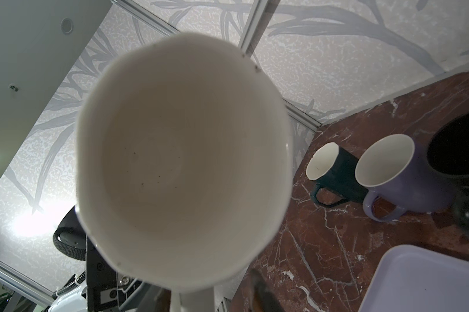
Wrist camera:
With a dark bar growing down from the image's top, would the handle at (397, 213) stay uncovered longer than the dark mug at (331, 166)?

yes

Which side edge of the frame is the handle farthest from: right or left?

left

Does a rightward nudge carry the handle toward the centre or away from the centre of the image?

away from the centre

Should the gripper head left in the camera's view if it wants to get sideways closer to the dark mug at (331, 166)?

no

